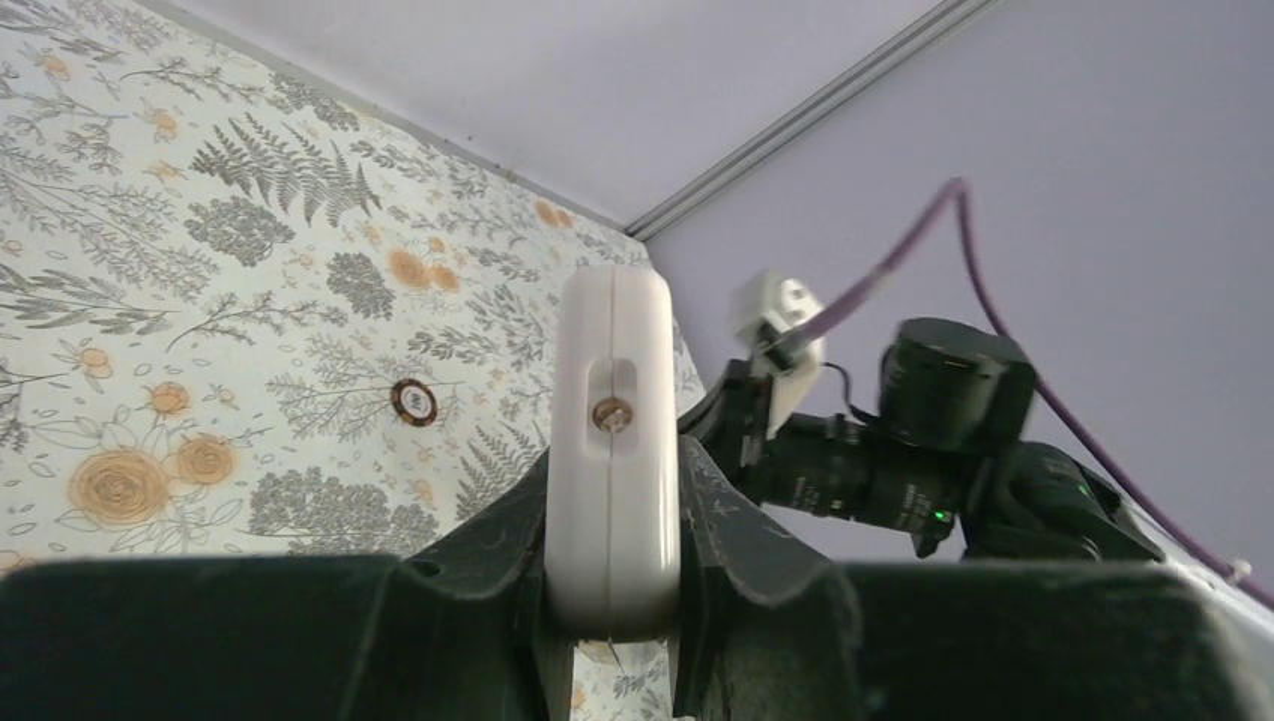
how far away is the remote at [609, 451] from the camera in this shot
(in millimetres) 88 mm
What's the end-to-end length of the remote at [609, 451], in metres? 0.053 m
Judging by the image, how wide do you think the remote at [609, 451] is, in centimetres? 1.7 cm
